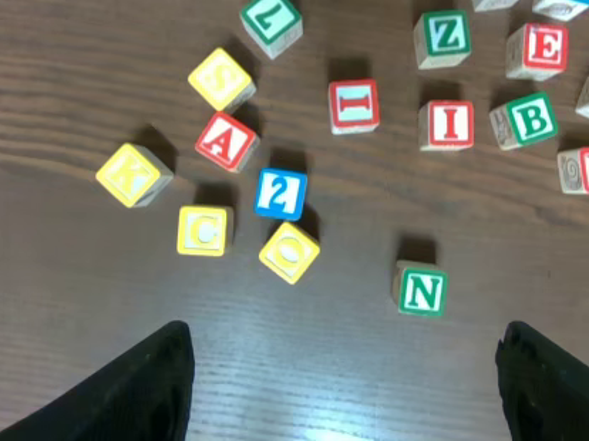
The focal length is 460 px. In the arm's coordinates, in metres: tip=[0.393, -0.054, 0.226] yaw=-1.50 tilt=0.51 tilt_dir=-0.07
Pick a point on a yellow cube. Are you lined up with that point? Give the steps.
Yellow cube: at (289, 253)
Where the gripper would land: (314, 252)
Error right in the image ≈ -0.016 m
Error up in the image ≈ -0.001 m
Image right, in the arm's axes = (cos(yaw), sin(yaw)) = (cos(-1.50), sin(-1.50)) = (0.071, -0.997)
Image up, in the arm's axes = (-sin(yaw), cos(yaw)) = (0.997, 0.071)
Move = error right × image right + error up × image up = -0.016 × (0.071, -0.997) + (-0.001) × (0.997, 0.071) = (-0.002, 0.016) m
Goal = tip + move = (0.393, -0.054) + (-0.002, 0.016) = (0.391, -0.038) m
Distance to move = √((-0.002)² + 0.016²) = 0.016 m
Lined up (within 0.02 m)? 0.016 < 0.02, so yes
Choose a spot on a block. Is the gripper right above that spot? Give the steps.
Block: at (134, 175)
Where the gripper would land: (314, 252)
Error right in the image ≈ -0.115 m
Error up in the image ≈ 0.048 m
Image right, in the arm's axes = (cos(yaw), sin(yaw)) = (cos(-1.50), sin(-1.50)) = (0.071, -0.997)
Image up, in the arm's axes = (-sin(yaw), cos(yaw)) = (0.997, 0.071)
Move = error right × image right + error up × image up = -0.115 × (0.071, -0.997) + 0.048 × (0.997, 0.071) = (0.040, 0.118) m
Goal = tip + move = (0.393, -0.054) + (0.040, 0.118) = (0.433, 0.064) m
Distance to move = √(0.040² + 0.118²) = 0.125 m
Lined up (within 0.02 m)? 0.125 ≥ 0.02, so no
